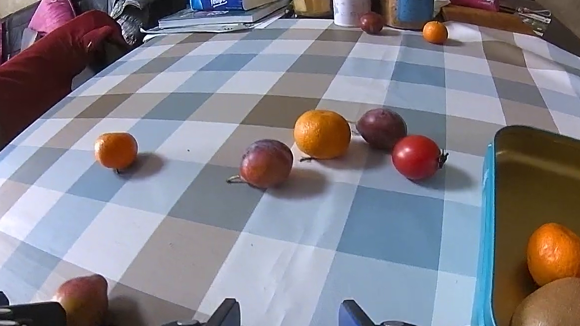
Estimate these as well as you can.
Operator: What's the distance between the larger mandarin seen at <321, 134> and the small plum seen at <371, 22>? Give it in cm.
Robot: 35 cm
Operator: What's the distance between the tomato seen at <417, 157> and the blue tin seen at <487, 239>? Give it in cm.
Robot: 8 cm
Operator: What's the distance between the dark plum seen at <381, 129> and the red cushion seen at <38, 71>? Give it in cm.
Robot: 61 cm
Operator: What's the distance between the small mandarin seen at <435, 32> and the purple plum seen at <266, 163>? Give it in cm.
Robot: 39 cm
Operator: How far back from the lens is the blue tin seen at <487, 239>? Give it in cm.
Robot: 19 cm
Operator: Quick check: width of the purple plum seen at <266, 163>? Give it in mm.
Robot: 36 mm
